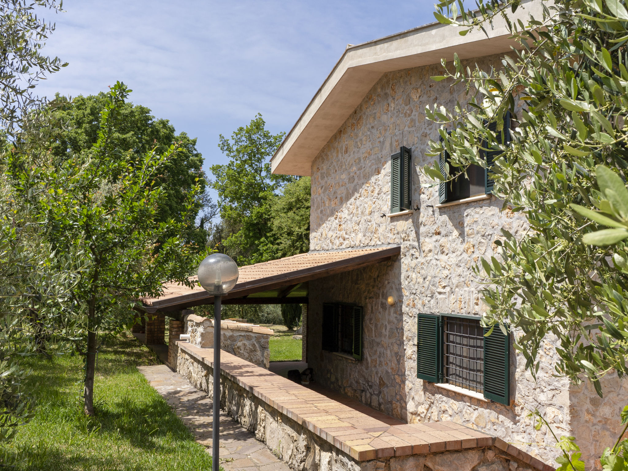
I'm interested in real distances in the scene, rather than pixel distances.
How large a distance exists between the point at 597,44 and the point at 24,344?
4.36 meters

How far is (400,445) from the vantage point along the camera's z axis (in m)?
4.62

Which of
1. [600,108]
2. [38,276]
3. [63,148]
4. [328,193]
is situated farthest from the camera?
[63,148]

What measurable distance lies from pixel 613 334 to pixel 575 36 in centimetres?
159

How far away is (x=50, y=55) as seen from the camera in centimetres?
424

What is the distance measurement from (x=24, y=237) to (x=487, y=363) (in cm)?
602

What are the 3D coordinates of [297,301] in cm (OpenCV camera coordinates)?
(-50, 202, 1450)

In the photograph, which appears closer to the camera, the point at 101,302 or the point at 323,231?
the point at 101,302

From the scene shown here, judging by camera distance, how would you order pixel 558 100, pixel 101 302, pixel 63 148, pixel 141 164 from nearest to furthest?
pixel 558 100
pixel 101 302
pixel 141 164
pixel 63 148

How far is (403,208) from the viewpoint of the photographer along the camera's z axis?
8.81 metres

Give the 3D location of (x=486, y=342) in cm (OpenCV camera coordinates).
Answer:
(250, 156, 690)

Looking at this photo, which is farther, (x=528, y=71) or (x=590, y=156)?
(x=528, y=71)

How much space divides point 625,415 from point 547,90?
1770 mm

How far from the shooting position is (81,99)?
2398 cm

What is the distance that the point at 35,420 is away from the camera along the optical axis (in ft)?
24.4

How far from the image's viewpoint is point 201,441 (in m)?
7.18

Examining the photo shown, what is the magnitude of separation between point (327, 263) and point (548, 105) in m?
5.98

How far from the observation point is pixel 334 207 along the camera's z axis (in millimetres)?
11656

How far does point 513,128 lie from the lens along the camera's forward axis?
675 cm

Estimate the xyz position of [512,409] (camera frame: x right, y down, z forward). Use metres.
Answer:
(2.72, 2.38, 6.50)

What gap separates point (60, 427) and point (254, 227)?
2187 centimetres

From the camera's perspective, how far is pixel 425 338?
8141 mm

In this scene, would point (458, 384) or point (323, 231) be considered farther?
point (323, 231)
